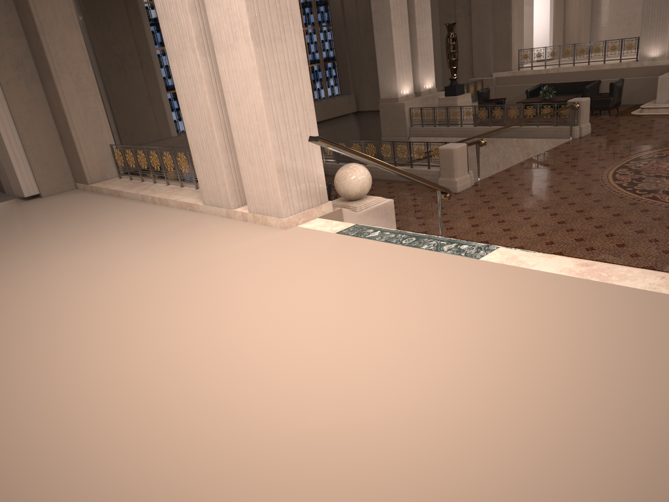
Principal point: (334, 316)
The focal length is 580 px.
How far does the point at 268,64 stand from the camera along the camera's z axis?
5948 millimetres

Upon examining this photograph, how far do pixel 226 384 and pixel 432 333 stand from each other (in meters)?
1.40

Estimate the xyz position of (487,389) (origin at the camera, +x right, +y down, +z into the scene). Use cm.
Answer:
(85, 40, 320)

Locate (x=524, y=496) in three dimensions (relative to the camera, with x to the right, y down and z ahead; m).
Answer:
(0.81, 0.76, 2.46)

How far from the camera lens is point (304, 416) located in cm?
321

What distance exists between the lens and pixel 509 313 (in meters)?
3.97

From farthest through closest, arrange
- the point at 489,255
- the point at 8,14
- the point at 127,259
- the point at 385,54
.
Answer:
1. the point at 385,54
2. the point at 8,14
3. the point at 127,259
4. the point at 489,255

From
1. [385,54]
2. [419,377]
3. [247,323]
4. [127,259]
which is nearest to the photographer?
[419,377]

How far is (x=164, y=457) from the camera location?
120 inches

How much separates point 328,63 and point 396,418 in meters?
23.3

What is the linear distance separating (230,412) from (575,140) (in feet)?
40.7

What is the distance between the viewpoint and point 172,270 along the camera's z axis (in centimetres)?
584

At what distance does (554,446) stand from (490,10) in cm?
1928

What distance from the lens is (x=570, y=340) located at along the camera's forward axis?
353 centimetres

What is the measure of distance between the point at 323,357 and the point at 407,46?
14953 mm

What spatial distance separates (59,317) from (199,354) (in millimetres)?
1814

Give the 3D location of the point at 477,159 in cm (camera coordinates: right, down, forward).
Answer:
(271, -297, 1087)

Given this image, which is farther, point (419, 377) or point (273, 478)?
point (419, 377)

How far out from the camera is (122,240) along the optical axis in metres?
7.14

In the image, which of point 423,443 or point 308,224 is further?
point 308,224

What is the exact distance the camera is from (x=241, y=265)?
224 inches

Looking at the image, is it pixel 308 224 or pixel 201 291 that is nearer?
pixel 201 291

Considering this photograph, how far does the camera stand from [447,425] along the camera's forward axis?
9.71ft
